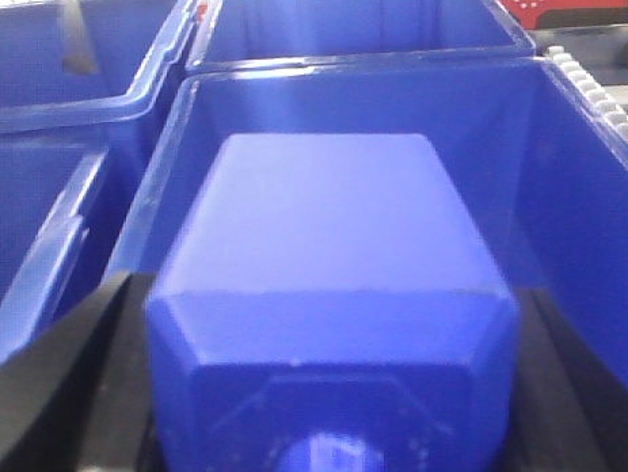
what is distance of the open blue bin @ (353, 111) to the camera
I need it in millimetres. 613
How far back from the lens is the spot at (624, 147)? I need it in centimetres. 47.5
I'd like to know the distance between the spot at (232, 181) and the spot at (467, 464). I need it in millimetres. 54
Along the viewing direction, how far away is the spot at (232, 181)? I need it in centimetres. 10.6
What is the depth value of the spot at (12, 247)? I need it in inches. 21.5
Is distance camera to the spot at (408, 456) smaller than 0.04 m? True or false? False.
